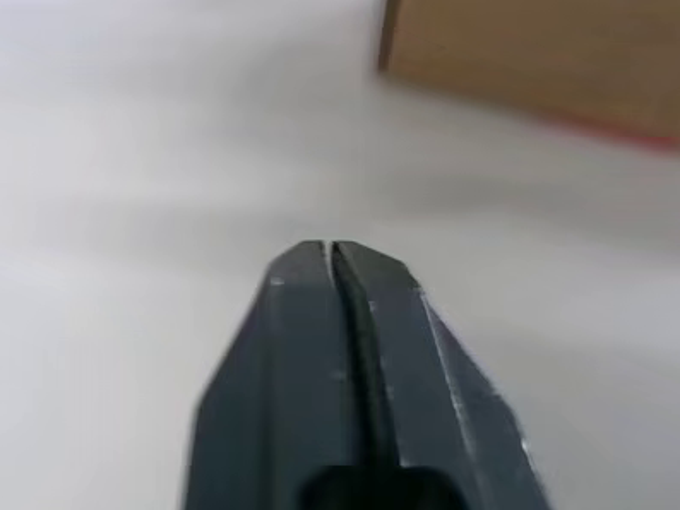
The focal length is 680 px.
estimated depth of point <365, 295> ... 7.3 cm.
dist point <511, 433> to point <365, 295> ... 2.0 cm.
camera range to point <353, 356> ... 6.9 cm.
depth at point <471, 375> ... 6.8 cm.
